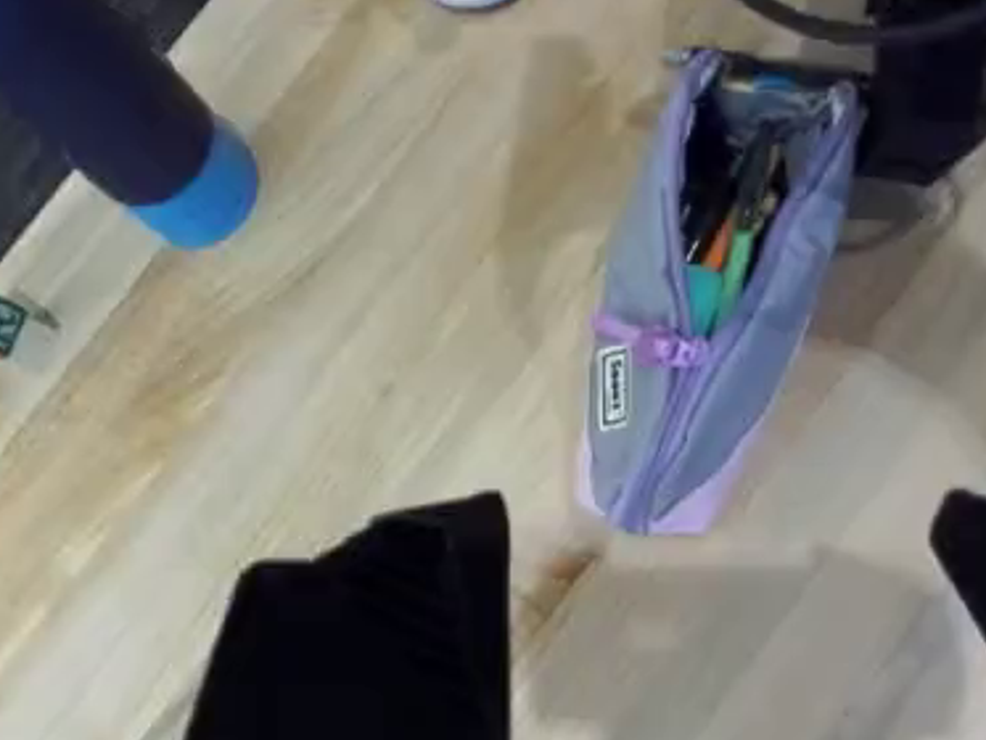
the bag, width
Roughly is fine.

4 inches

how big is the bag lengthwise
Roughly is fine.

9 inches

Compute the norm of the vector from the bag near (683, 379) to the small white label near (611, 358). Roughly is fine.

2 inches

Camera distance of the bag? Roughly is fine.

16 inches

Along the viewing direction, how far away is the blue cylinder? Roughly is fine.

16 inches

